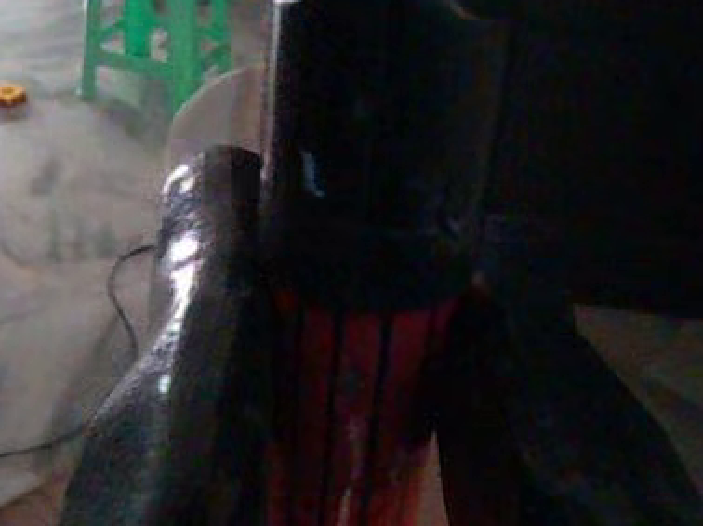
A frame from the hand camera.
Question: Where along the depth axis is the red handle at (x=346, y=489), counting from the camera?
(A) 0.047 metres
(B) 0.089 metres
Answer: (B) 0.089 metres

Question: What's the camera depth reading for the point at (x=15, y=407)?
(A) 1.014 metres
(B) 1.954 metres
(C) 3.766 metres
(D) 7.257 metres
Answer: (A) 1.014 metres

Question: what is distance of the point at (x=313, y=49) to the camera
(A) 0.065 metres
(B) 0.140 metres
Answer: (A) 0.065 metres

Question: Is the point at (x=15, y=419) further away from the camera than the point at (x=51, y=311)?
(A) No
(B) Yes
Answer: (A) No

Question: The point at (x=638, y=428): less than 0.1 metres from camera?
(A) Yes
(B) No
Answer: (A) Yes

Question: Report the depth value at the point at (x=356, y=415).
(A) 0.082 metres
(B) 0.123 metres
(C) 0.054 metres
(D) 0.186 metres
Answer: (A) 0.082 metres

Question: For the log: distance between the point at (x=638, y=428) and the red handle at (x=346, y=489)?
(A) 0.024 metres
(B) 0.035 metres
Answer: (B) 0.035 metres

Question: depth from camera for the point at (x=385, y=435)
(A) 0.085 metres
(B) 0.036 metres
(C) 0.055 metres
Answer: (A) 0.085 metres

